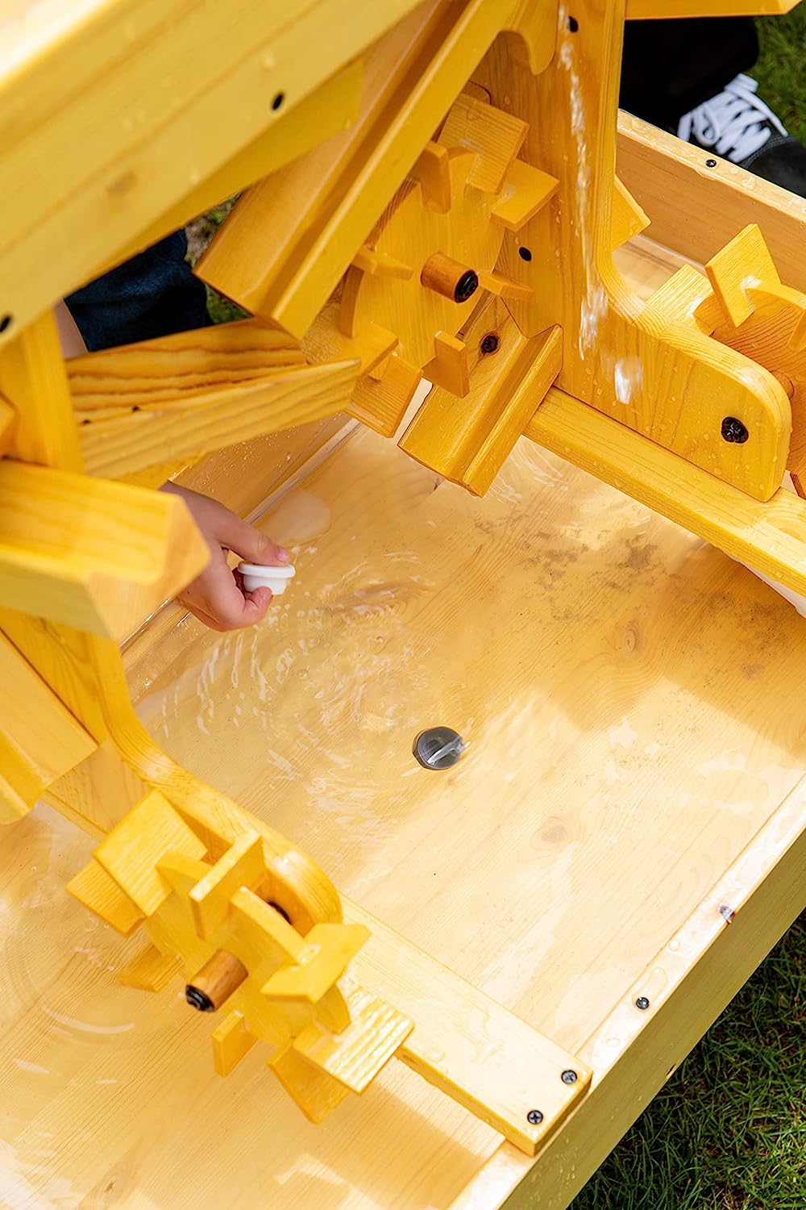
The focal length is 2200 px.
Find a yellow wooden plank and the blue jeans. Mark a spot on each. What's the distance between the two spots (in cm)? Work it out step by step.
Yellow wooden plank: pixel (214, 419), depth ≈ 135.9 cm
Blue jeans: pixel (142, 298), depth ≈ 174.0 cm
Difference across the image ≈ 15.6 cm
Depth difference = 174.0 − 135.9 = 38.1 cm
Straight-line distance = √(difference across the image² + depth difference²) = √(15.6² + 38.1²) = 41.2 cm
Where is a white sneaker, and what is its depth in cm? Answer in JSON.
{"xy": [733, 123], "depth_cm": 225.0}
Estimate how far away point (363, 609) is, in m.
1.781
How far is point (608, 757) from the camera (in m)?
1.691
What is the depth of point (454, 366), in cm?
160.4
